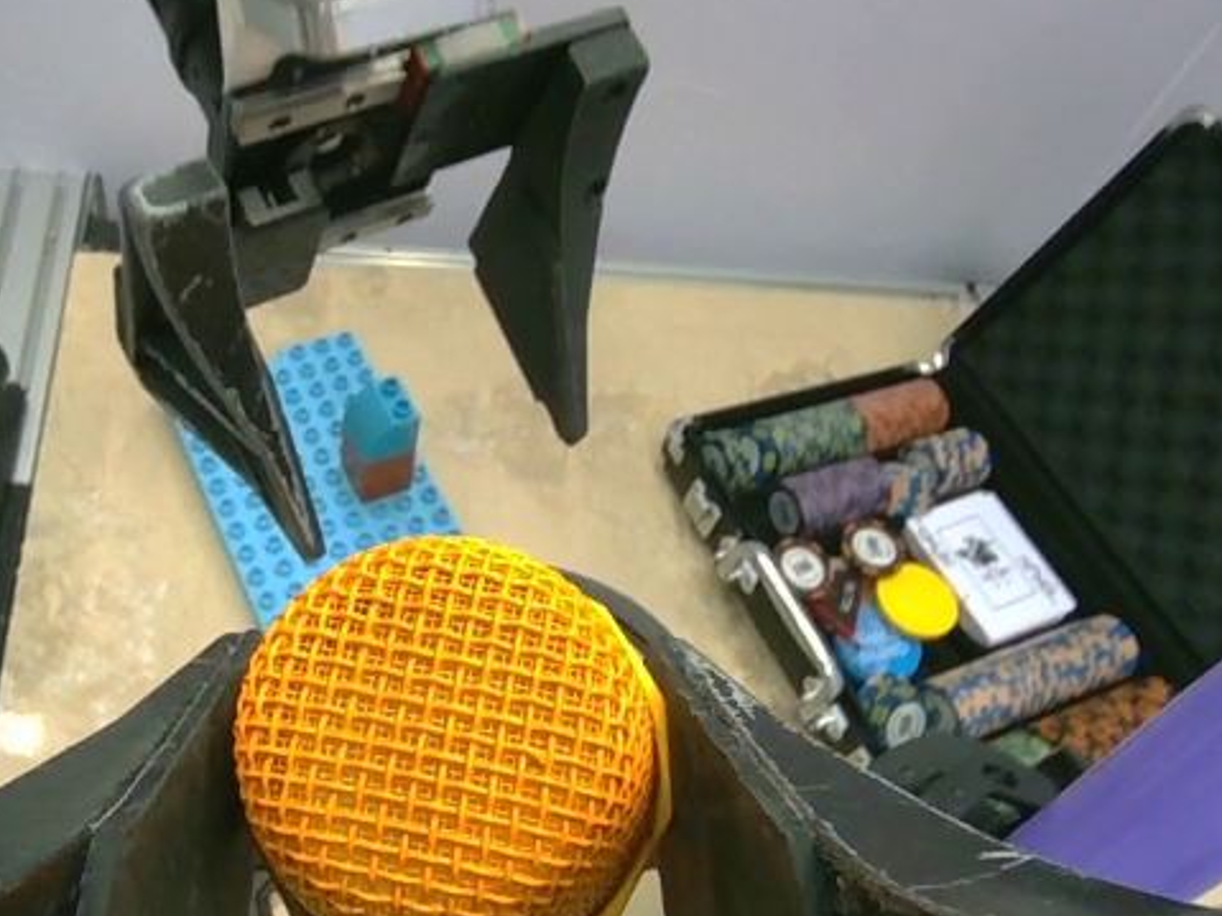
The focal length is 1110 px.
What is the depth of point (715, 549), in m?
0.668
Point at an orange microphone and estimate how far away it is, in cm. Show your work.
Position in the image: (452, 715)
Endpoints: (237, 773), (665, 749)
Apparent span = √((665 − 237)² + (773 − 749)²) = 429 px
Physical span ≈ 4.5 cm
Distance from the camera = focal length × physical span ÷ apparent span = 1110 × 4.5 ÷ 429 = 11.6 cm
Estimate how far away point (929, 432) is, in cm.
72.4
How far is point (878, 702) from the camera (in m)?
0.598
